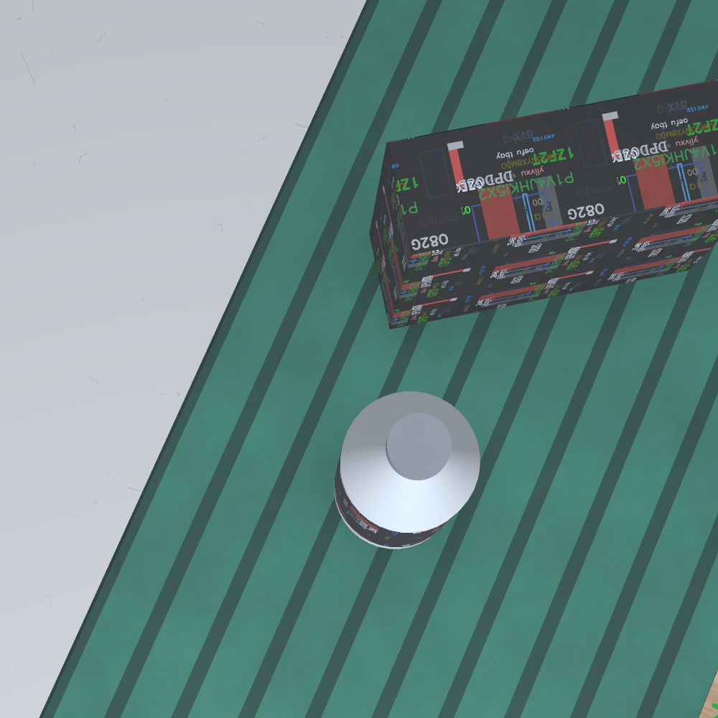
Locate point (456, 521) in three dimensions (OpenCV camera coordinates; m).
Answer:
(0.055, 0.092, 1.082)

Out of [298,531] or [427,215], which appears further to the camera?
[298,531]

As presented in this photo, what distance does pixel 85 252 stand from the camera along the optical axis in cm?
172.8

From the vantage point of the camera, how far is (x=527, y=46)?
3.705 ft

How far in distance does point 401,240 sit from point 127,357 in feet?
2.662

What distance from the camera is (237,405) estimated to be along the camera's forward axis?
108.8cm

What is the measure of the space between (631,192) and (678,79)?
0.772ft

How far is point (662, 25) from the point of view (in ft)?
3.722

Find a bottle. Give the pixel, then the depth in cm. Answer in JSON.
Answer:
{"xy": [405, 469], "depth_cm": 88.2}

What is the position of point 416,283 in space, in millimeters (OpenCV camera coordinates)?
(29, -38, 978)

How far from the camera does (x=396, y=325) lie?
3.575 ft

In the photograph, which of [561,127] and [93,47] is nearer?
[561,127]

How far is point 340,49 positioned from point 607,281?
73.6 centimetres

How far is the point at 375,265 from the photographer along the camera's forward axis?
1104mm

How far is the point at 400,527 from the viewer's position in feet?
3.076

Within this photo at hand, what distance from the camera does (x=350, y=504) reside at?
3.198 feet

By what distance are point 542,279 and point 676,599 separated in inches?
7.82

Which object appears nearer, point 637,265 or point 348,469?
point 348,469
